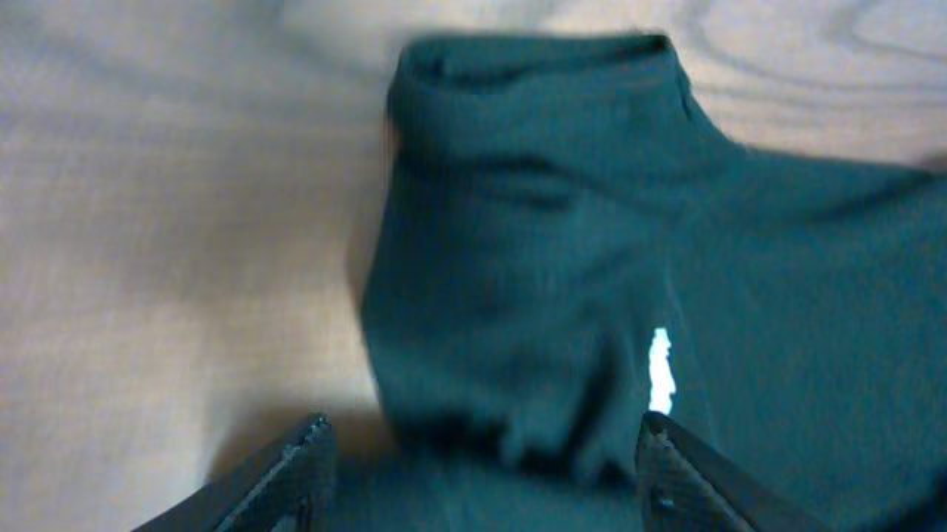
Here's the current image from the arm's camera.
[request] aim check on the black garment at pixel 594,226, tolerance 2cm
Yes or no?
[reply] no
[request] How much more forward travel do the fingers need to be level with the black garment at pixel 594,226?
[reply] Estimated 5.0in.
